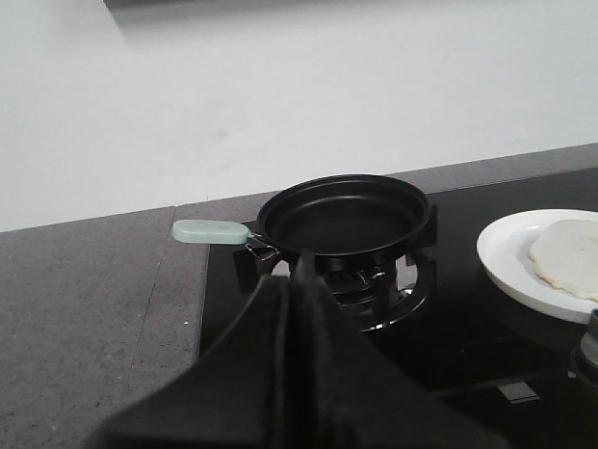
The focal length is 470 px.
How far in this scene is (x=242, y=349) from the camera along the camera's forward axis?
82 millimetres

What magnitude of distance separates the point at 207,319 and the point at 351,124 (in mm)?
376

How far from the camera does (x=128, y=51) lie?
0.62 meters

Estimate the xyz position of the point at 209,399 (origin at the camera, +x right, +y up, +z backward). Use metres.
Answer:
(-0.012, -0.023, -0.064)

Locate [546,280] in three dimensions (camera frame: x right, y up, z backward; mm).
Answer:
(233, -53, -451)

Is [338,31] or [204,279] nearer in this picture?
[204,279]

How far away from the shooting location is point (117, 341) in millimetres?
462

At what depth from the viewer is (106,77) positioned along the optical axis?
24.70 inches

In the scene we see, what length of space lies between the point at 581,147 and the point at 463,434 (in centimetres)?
84.2

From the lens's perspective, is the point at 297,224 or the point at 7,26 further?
the point at 7,26

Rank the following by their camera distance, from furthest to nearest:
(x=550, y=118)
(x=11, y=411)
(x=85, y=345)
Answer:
(x=550, y=118) > (x=85, y=345) > (x=11, y=411)

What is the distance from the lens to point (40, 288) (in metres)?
0.56

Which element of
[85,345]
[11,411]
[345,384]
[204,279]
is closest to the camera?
[345,384]

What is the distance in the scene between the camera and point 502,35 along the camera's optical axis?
66.8 centimetres

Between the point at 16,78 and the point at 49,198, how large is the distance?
0.570ft

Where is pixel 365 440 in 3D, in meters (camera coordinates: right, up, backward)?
(0.007, -0.024, -0.054)

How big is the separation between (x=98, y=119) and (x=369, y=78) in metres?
0.39

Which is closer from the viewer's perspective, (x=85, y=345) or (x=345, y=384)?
(x=345, y=384)

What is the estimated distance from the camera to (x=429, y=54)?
2.189 ft

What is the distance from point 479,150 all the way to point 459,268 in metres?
0.33

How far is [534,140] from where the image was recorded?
758 mm

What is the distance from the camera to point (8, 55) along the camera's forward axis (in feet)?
1.96

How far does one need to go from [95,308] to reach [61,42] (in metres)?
0.34
